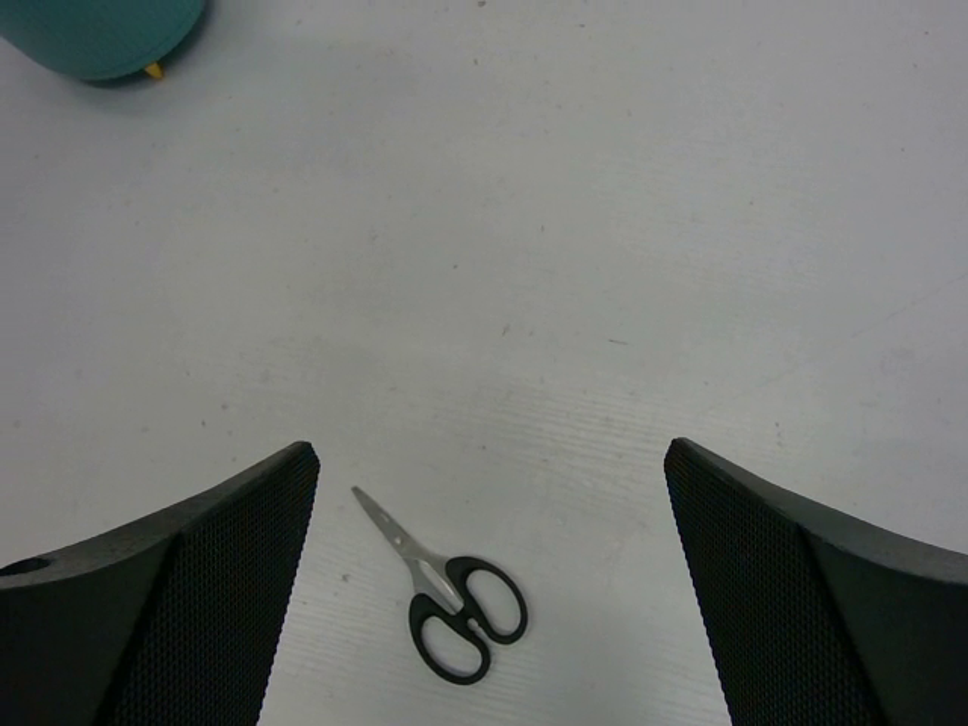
Is the scissors at (448, 601) beyond where the jaws end up after a 55 millimeters advance along their pointing direction?
(A) No
(B) Yes
Answer: A
What advance is still needed to bring the fingertips level with the teal organizer at (82, 38)?
(A) 307 millimeters
(B) 164 millimeters
Answer: A
left or right to line up w/ the teal organizer at (82, 38)?
(A) left
(B) right
Answer: A
Relative to the hand, does the scissors at (448, 601) fall on the left or right?
(A) right
(B) left
Answer: B
